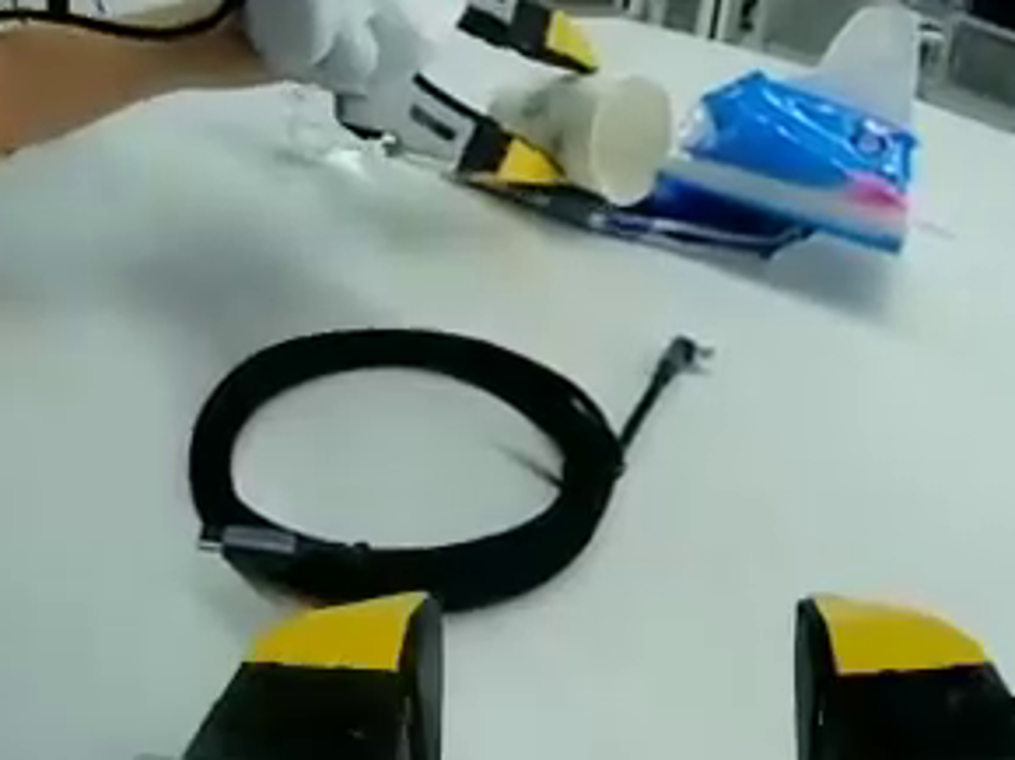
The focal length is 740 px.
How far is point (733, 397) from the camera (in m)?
0.275
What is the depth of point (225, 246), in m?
0.326
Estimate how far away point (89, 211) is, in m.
0.337
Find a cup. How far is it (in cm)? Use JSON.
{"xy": [600, 124], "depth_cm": 36.8}
